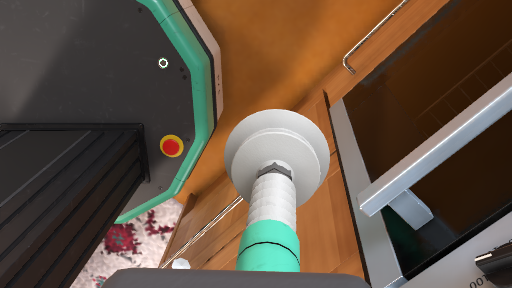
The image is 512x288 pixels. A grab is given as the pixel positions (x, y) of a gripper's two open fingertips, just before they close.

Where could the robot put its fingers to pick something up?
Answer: [[170, 157], [171, 135]]

